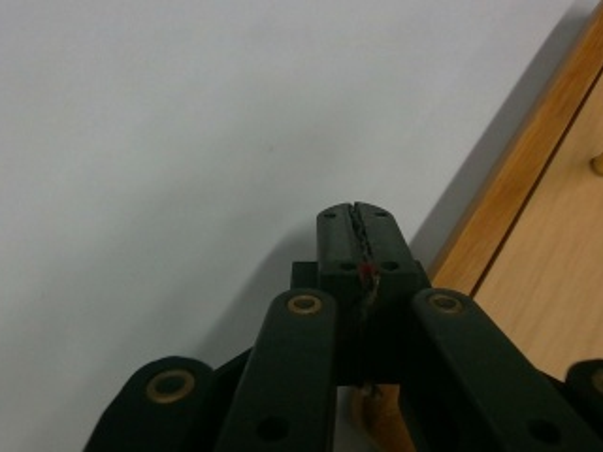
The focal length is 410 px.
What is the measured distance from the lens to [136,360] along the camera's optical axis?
10.6 cm

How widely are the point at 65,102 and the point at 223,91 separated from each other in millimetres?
51

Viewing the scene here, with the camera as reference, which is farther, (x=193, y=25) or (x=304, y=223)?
(x=193, y=25)

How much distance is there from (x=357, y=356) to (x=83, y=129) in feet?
0.37

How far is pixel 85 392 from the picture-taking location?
10.3 centimetres

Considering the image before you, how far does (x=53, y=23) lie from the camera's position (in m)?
0.15

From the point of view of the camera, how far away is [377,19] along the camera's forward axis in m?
0.15

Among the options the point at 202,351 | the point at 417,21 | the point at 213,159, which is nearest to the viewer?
the point at 202,351

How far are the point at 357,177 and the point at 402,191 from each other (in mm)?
14

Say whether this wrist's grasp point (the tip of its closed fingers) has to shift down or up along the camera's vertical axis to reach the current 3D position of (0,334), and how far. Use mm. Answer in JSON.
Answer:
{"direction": "down", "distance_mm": 21}

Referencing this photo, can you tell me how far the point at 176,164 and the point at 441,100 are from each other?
8.9 centimetres

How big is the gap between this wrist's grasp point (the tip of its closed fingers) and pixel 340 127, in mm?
43

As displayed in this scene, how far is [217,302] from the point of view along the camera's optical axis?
0.11 meters

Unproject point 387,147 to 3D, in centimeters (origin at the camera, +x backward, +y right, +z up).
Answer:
(-12.9, 2.7, 2.5)

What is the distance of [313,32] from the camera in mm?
145

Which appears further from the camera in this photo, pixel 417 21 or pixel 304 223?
pixel 417 21

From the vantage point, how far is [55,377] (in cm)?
10.4

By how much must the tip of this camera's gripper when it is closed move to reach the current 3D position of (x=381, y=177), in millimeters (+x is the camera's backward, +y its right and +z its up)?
(-12, 12, 22)

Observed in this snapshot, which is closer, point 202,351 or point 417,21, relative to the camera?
point 202,351

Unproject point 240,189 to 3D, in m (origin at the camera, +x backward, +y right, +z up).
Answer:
(-0.123, -0.018, 0.011)

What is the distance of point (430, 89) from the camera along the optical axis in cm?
13.7

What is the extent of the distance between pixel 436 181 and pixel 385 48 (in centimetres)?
5.4

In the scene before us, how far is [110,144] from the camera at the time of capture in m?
0.13

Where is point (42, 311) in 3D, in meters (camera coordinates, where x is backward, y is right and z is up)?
(-0.110, -0.069, -0.023)

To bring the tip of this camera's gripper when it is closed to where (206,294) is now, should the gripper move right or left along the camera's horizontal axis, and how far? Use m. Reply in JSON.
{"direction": "left", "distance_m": 0.039}

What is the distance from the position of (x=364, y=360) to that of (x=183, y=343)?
57 millimetres

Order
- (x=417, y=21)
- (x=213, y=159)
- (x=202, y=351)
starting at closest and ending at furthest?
(x=202, y=351), (x=213, y=159), (x=417, y=21)
